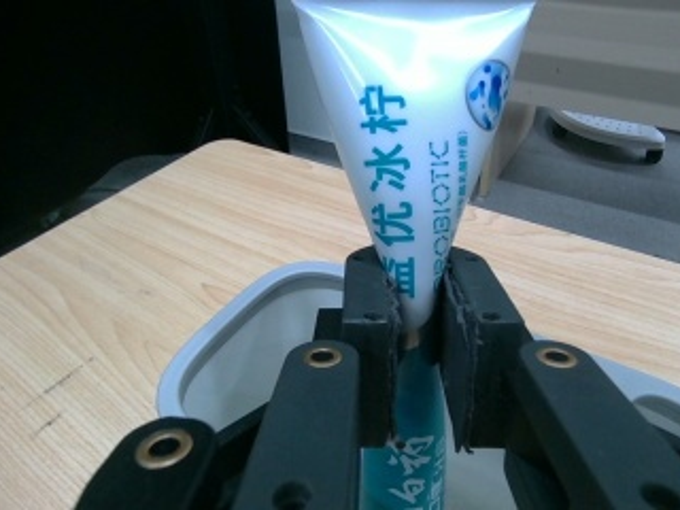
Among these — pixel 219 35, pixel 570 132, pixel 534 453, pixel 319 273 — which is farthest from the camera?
pixel 570 132

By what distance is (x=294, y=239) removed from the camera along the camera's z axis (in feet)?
1.201

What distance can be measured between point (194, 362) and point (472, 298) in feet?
0.299

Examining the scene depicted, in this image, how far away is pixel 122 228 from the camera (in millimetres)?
390

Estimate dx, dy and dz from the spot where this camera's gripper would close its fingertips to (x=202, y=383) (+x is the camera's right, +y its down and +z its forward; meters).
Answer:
(-0.058, 0.032, 0.031)

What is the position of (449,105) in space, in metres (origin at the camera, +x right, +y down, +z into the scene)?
(0.016, -0.022, 0.068)

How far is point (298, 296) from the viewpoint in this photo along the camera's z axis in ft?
0.556

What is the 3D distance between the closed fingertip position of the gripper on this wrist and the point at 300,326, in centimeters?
7.4

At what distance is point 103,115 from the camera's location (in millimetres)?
1372

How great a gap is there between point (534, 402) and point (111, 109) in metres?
1.553

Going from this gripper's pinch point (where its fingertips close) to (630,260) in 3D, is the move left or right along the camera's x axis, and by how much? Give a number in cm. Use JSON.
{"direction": "right", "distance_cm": 19.6}

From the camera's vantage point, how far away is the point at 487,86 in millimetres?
69

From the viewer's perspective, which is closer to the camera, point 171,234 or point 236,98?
point 171,234

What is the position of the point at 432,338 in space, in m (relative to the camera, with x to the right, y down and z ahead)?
(0.018, 0.017, 0.090)

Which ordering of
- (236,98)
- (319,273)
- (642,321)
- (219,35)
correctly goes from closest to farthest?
(319,273), (642,321), (219,35), (236,98)

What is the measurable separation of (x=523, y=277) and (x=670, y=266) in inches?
4.27

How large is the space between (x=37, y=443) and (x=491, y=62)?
280 mm

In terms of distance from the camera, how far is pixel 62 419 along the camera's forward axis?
255 mm

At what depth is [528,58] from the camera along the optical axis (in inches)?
46.19

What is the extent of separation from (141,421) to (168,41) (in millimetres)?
1454

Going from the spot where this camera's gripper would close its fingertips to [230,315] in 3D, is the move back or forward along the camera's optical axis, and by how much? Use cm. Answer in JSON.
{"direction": "forward", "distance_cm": 3.7}

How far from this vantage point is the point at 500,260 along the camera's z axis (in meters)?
0.332

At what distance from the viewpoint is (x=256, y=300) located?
0.156 meters

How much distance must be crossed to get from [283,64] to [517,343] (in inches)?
66.24

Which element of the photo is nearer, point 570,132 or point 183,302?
point 183,302

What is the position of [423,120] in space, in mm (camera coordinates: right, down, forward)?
(13, -20, 68)

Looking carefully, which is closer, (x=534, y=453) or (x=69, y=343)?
(x=534, y=453)
